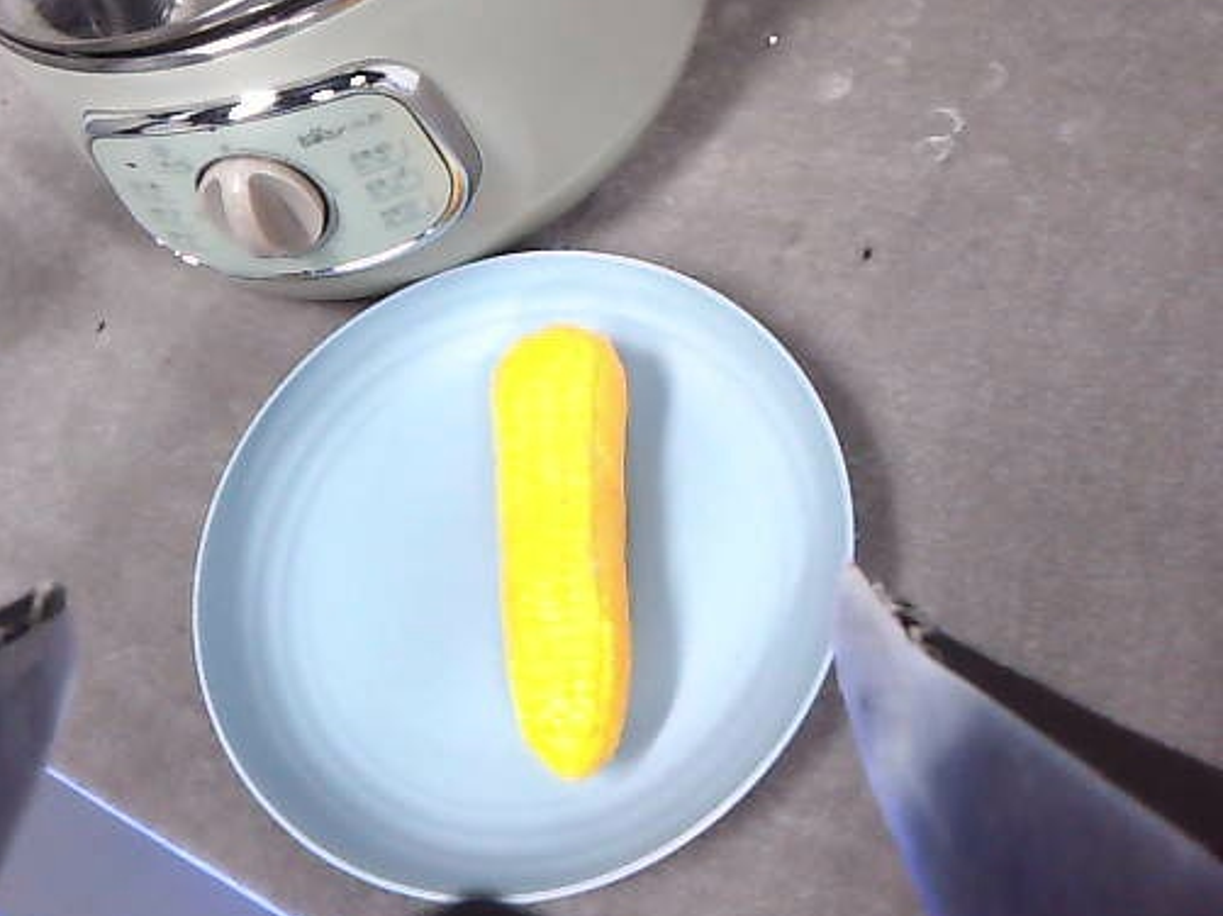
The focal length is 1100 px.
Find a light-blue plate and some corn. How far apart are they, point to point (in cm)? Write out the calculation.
Light-blue plate: pixel (349, 649), depth ≈ 34.6 cm
Corn: pixel (559, 383), depth ≈ 32.3 cm
Gap across the image ≈ 10.5 cm
Depth gap = 34.6 - 32.3 = 2.3 cm
Distance = sqrt(gap across the image^2 + depth gap^2) = sqrt(10.5^2 + 2.3^2) = 10.7 cm
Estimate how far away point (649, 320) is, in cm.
35.7
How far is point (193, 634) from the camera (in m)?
0.346
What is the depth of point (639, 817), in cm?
28.7
